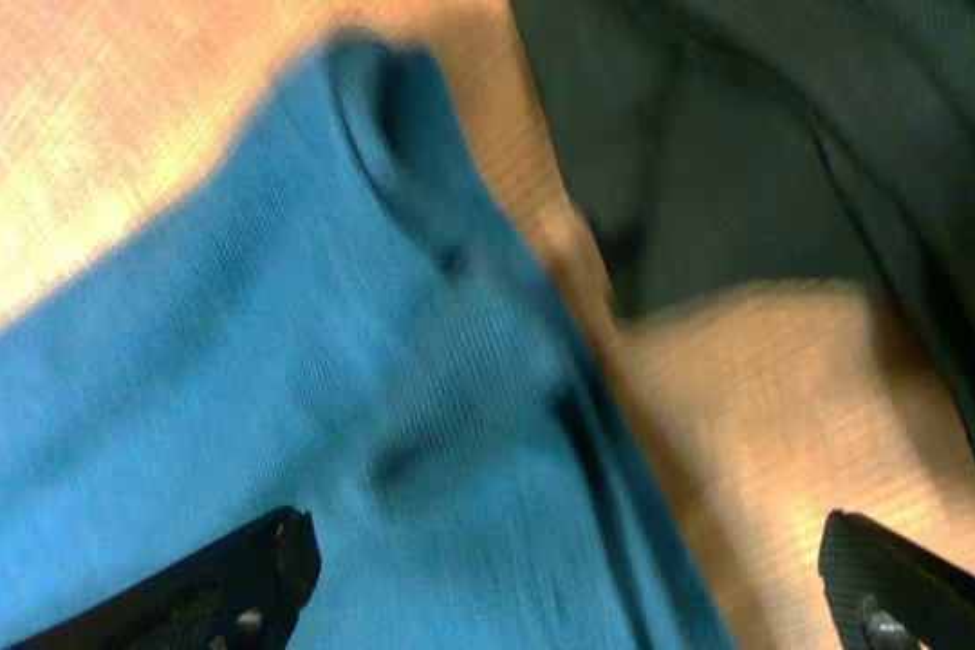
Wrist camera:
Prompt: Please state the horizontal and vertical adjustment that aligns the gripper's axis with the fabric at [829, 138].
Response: right: 4.4 cm / up: 5.9 cm

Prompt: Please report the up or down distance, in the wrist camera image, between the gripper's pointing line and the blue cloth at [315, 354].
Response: up: 0.1 cm

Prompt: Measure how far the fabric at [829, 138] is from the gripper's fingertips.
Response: 8.0 cm

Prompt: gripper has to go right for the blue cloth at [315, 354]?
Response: nope

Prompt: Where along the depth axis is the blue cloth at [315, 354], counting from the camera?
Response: 15.1 cm

